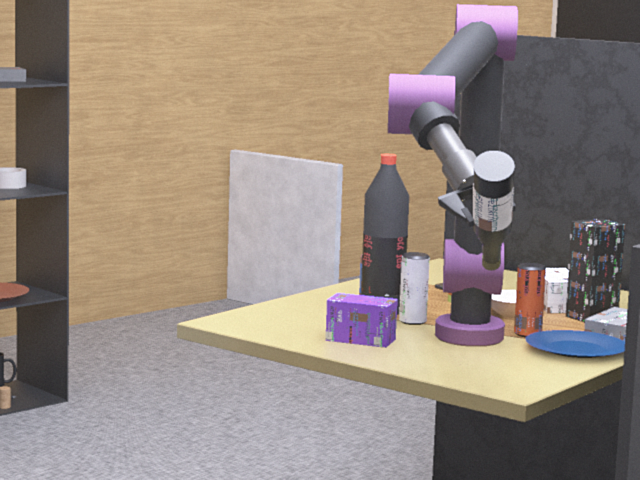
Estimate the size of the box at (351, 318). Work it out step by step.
Real span ≈ 12.5 cm
Opposite edges: (326, 316), (395, 323)
Span in the image = √((395 − 326)² + (323 − 316)²) = 69 px
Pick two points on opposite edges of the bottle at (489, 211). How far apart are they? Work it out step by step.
Real span ≈ 5.8 cm
Opposite edges: (473, 211), (512, 211)
Span in the image = 512 − 473 = 39 px
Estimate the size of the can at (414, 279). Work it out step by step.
Real span ≈ 13.9 cm
Opposite edges: (412, 324), (416, 252)
Span in the image = √((416 − 412)² + (324 − 252)²) = 72 px
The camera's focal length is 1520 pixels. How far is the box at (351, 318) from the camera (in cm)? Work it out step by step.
Distance = focal length × real span / span in the image = 1520 × 12.5 / 69 = 275.4 cm
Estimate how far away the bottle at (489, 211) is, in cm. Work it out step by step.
Distance = focal length × real span / span in the image = 1520 × 5.8 / 39 = 226.1 cm
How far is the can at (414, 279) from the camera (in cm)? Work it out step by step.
Distance = focal length × real span / span in the image = 1520 × 13.9 / 72 = 293.4 cm
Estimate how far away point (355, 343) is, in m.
2.751
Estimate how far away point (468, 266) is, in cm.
274.8
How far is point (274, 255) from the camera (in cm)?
572.6
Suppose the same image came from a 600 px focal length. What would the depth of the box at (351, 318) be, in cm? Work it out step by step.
Distance = focal length × real span / span in the image = 600 × 12.5 / 69 = 108.7 cm
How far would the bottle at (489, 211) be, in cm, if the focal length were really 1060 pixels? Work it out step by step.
Distance = focal length × real span / span in the image = 1060 × 5.8 / 39 = 157.6 cm
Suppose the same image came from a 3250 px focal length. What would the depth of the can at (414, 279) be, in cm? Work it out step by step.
Distance = focal length × real span / span in the image = 3250 × 13.9 / 72 = 627.4 cm
